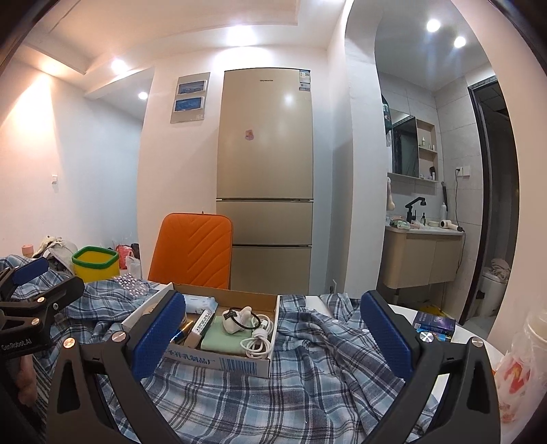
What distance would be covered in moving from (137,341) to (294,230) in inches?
41.98

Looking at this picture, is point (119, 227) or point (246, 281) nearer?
point (246, 281)

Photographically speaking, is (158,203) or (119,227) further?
(119,227)

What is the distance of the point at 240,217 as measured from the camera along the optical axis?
1.10 metres

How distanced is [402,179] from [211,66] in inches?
78.57

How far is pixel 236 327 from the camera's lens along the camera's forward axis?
0.29 metres

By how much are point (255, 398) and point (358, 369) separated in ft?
0.45

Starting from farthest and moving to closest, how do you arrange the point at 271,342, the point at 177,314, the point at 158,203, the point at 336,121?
1. the point at 158,203
2. the point at 336,121
3. the point at 271,342
4. the point at 177,314

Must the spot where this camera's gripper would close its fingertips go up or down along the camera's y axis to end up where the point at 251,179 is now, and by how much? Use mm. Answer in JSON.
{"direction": "up", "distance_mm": 305}

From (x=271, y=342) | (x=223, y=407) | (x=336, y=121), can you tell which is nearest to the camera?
(x=223, y=407)

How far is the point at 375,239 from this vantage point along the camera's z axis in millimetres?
1190

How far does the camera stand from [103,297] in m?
0.31

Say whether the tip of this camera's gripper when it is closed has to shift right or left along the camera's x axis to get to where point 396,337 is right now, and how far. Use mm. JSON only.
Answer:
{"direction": "right", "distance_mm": 49}

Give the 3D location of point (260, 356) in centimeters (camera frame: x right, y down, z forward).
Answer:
(-1.6, 15.5, 22.6)

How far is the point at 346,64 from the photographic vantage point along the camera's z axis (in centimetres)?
102.5

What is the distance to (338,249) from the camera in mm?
1386

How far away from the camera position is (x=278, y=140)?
1046 millimetres

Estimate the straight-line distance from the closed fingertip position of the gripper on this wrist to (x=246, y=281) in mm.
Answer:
1064

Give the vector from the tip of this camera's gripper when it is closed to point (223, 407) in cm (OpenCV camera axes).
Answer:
(-5.7, 16.3, 3.9)

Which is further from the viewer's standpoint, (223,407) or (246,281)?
(246,281)

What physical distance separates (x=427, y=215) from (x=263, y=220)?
5.148 feet

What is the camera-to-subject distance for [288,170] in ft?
3.50

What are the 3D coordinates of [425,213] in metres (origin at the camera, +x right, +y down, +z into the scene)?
(1.410, -0.153, 1.572)

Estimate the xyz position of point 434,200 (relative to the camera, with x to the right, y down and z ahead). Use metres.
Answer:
(1.534, -0.285, 1.561)

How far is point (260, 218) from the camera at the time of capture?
1102mm

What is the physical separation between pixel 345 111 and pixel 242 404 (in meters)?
1.49

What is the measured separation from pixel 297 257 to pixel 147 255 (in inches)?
54.95
